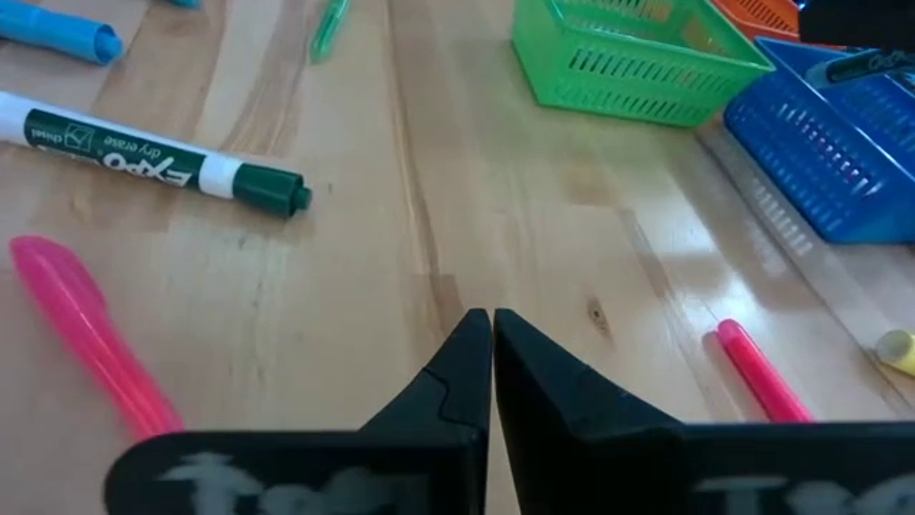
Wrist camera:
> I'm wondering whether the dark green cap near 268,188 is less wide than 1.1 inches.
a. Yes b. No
a. Yes
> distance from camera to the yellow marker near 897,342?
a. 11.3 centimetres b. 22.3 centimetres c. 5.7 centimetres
b. 22.3 centimetres
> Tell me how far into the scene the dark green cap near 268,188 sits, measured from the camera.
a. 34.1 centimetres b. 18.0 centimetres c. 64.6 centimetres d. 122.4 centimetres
b. 18.0 centimetres
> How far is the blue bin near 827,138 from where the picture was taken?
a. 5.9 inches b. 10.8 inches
b. 10.8 inches
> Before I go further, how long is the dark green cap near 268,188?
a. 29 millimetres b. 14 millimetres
a. 29 millimetres
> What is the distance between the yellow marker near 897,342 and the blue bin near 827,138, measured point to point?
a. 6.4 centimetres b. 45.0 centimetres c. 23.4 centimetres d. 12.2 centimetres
d. 12.2 centimetres
